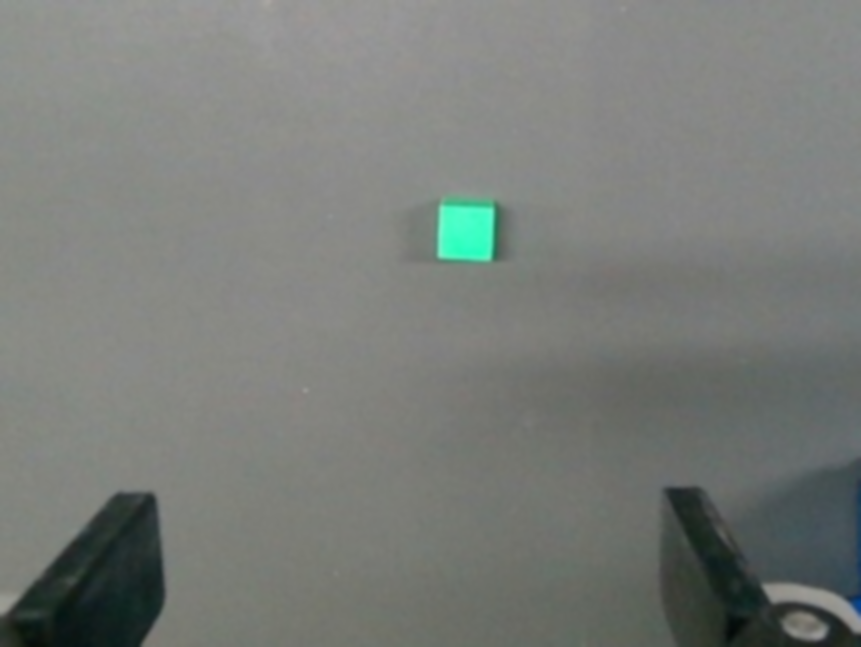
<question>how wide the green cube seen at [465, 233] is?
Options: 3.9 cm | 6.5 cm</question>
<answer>3.9 cm</answer>
